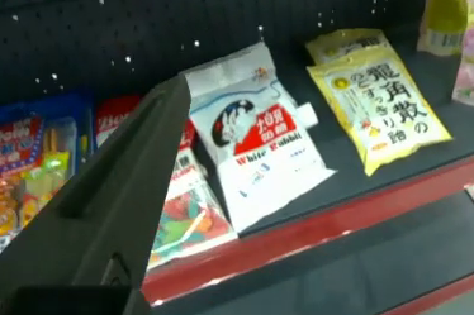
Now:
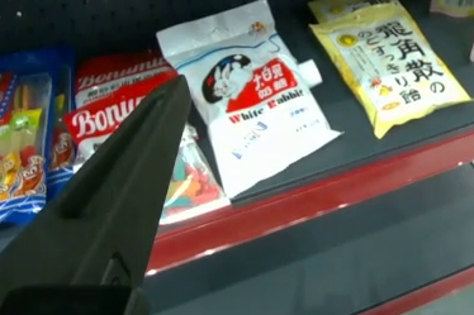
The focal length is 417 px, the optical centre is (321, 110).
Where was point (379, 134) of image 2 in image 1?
[369, 172]
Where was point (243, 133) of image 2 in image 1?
[249, 174]
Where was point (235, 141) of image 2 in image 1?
[241, 181]
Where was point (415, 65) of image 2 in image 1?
[401, 106]
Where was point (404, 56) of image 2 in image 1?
[392, 98]
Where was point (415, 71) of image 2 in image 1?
[401, 112]
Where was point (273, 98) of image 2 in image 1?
[274, 141]
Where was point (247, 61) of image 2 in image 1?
[251, 106]
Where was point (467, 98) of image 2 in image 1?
[448, 137]
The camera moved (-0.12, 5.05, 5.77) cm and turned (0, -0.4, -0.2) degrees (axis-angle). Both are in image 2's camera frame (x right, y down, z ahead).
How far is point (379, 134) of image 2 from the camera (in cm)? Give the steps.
Match in image 1: (369, 172)
Lens distortion: small
With the camera's turn undone = (369, 172) rotated by (0, 0.4, 0.2) degrees = (372, 172)
Disparity in y = 172 - 134 = 38 px
Pixels from centre = 172 - 110 = 62 px
Depth = (focal length × move down - pixels from centre × move ahead) / disparity = (417 × 5.05 - 62 × 5.77) / 38 = (2105.85 - 357.74) / 38 = 1748.11 / 38 = 46.0 cm
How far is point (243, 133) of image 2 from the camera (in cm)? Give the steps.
Match in image 1: (249, 174)
Lens distortion: small
With the camera's turn undone = (249, 174) rotated by (0, 0.4, 0.2) degrees = (252, 174)
Disparity in y = 174 - 133 = 41 px
Pixels from centre = 174 - 110 = 64 px
Depth = (focal length × move down - pixels from centre × move ahead) / disparity = (417 × 5.05 - 64 × 5.77) / 41 = (2105.85 - 369.28) / 41 = 1736.57 / 41 = 42.4 cm
